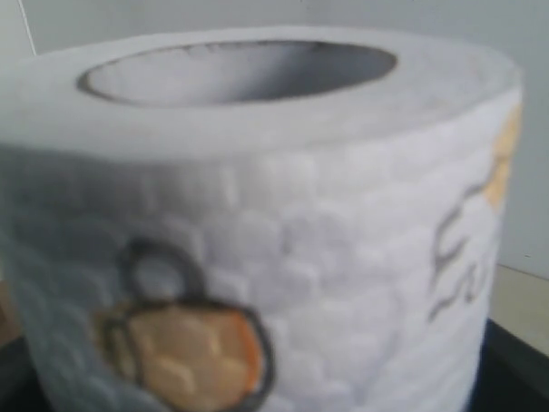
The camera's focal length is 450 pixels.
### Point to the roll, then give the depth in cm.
(329, 262), 5.3 cm

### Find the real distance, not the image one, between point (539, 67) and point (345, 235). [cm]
Looks like 35.9 cm.

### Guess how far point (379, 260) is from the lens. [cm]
Looks like 5.5 cm.

